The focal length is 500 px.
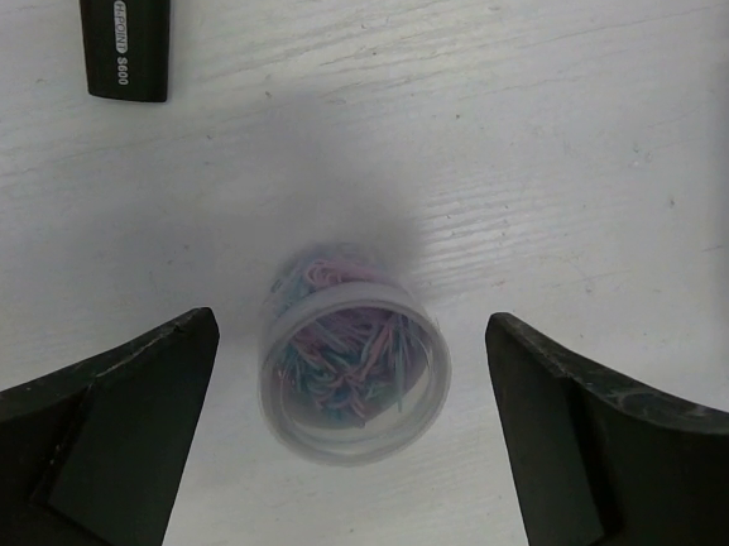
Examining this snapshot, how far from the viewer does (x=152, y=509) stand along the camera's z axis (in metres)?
0.109

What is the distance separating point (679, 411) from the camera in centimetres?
7.3

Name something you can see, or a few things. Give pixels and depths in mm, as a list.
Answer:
- table [579,148]: 188 mm

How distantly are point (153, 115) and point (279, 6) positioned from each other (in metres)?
0.056

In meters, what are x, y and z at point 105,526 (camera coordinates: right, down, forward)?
(-0.047, 0.046, 0.090)

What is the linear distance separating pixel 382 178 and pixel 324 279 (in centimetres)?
4.3

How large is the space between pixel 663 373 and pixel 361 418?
0.150 meters

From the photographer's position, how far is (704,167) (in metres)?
0.196

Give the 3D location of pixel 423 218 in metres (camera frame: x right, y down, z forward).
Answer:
(0.023, -0.021, 0.189)

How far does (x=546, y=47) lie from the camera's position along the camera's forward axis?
175 millimetres

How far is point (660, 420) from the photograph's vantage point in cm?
6.7

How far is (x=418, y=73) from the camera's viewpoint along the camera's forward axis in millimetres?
173

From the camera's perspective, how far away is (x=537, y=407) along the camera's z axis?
0.105 metres

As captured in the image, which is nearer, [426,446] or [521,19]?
[521,19]

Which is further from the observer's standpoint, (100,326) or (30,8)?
(100,326)

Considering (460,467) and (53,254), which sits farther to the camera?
(460,467)

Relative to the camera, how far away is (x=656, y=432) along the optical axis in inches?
2.40

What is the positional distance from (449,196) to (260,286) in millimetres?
79
